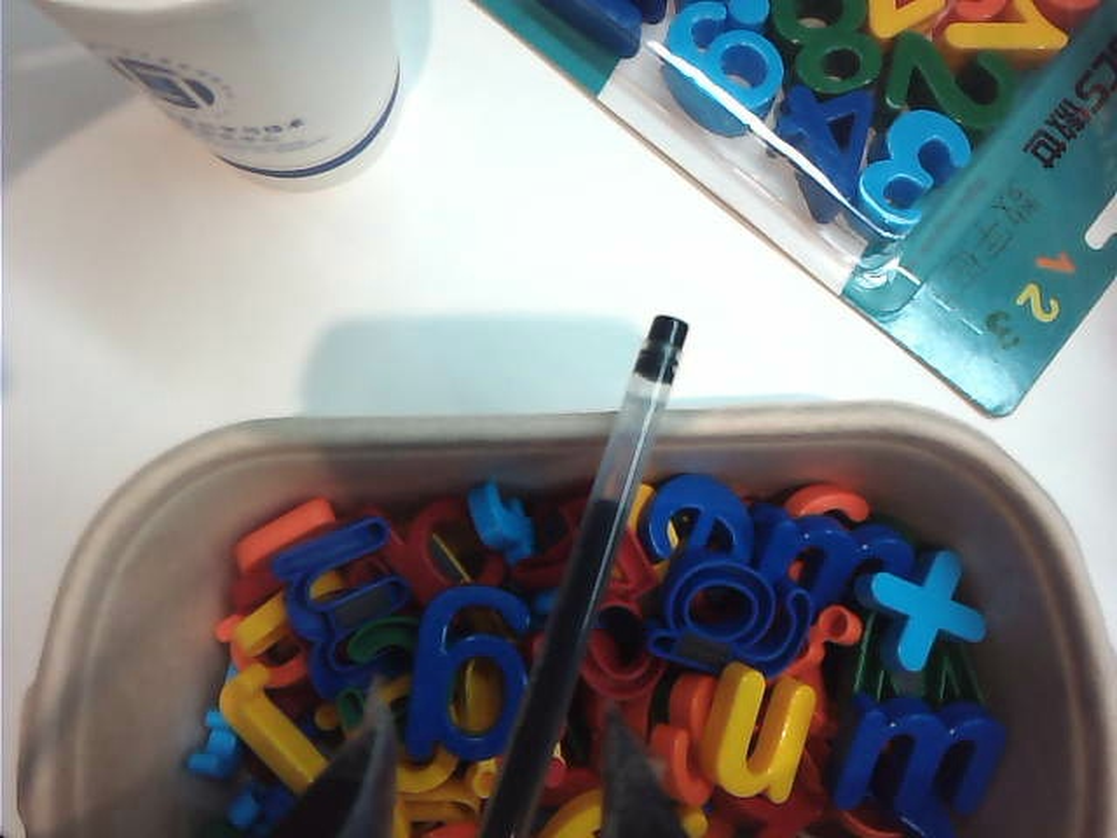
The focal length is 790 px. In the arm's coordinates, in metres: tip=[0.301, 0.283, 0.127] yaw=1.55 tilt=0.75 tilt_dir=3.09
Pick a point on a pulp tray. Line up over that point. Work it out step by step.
Pulp tray: at (142, 526)
Going straight down, the gripper lands at: (516, 670)
Offset right in the picture: about -0.069 m
Offset up in the picture: about 0.025 m
Picture right, in the arm's axes = (cos(yaw), sin(yaw)) = (cos(1.55), sin(1.55)) = (0.021, 1.000)
Picture up, in the arm's axes = (-sin(yaw), cos(yaw)) = (-1.000, 0.021)
Move = offset right * picture right + offset up * picture up = -0.069 * (0.021, 1.000) + 0.025 * (-1.000, 0.021) = (-0.026, -0.068) m
Goal = tip + move = (0.301, 0.283) + (-0.026, -0.068) = (0.275, 0.215) m
Distance to move = sqrt((-0.026)^2 + (-0.068)^2) = 0.073 m
Lined up to begin with (within 0.02 m)? 0.073 >= 0.02, so no
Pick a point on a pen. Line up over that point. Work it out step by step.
Pen: at (585, 585)
Going straight down, the gripper lands at: (516, 670)
Offset right in the picture: about 0.013 m
Offset up in the picture: about 0.016 m
Picture right, in the arm's axes = (cos(yaw), sin(yaw)) = (cos(1.55), sin(1.55)) = (0.021, 1.000)
Picture up, in the arm's axes = (-sin(yaw), cos(yaw)) = (-1.000, 0.021)
Move = offset right * picture right + offset up * picture up = 0.013 * (0.021, 1.000) + 0.016 * (-1.000, 0.021) = (-0.016, 0.013) m
Goal = tip + move = (0.301, 0.283) + (-0.016, 0.013) = (0.285, 0.296) m
Distance to move = sqrt((-0.016)^2 + 0.013^2) = 0.021 m
Lined up to begin with (within 0.02 m)? 0.021 >= 0.02, so no
